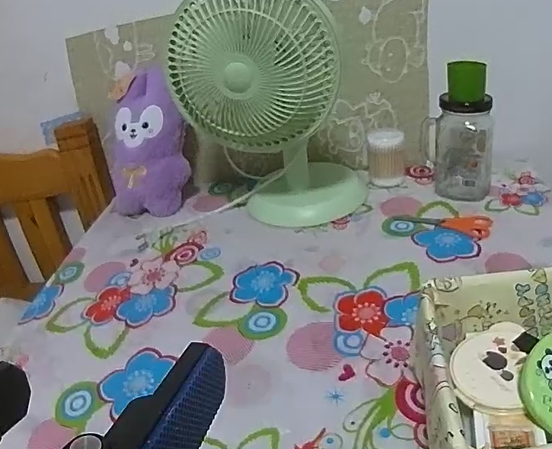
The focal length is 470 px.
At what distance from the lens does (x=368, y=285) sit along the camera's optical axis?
0.478 meters

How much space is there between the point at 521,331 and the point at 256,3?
39.6 centimetres

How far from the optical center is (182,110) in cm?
56.4

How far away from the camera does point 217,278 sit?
1.759ft

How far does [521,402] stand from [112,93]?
0.708 metres

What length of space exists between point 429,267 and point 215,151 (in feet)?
1.383

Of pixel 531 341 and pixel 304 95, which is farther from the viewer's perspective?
pixel 304 95

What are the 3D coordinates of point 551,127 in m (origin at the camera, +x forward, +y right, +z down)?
(0.670, 0.450, -0.165)

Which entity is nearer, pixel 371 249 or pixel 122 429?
pixel 122 429

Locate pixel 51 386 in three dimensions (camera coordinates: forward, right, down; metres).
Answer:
(0.417, -0.235, 0.158)

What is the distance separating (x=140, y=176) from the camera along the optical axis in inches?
26.73

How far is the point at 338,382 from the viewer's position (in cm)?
37.2

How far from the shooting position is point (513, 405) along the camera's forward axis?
0.781ft

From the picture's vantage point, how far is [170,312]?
49.7 cm

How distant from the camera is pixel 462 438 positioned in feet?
0.659

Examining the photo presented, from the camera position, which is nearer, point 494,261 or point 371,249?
point 494,261

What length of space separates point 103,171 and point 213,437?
0.566 m

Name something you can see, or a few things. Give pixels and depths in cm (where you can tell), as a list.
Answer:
- green panda disc [545, 379]
- round cream case [488, 371]: 26.6 cm
